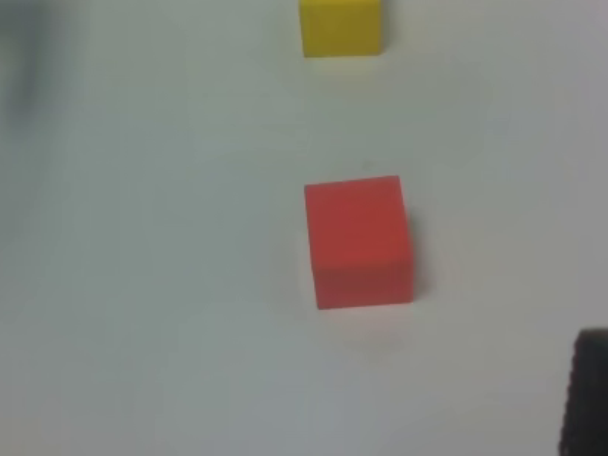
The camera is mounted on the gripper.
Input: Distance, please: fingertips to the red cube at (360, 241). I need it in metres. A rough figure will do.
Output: 0.25
